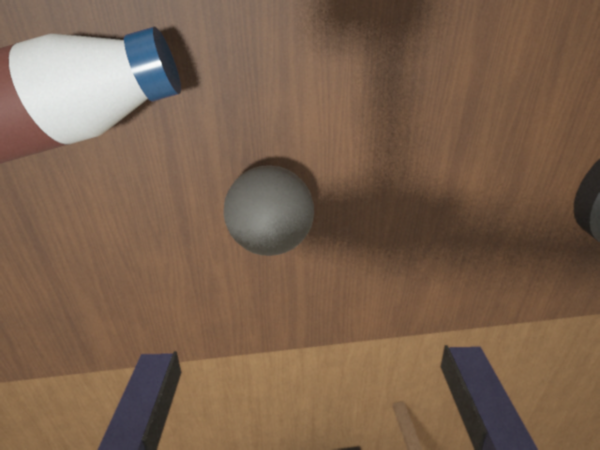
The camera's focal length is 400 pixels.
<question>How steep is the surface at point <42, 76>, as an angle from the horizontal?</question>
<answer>27°.</answer>
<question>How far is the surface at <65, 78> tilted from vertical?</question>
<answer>62°.</answer>
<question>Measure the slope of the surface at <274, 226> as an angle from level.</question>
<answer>12°.</answer>
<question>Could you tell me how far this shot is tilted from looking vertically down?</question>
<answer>34°.</answer>
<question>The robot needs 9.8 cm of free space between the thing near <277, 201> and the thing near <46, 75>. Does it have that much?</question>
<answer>Nope.</answer>
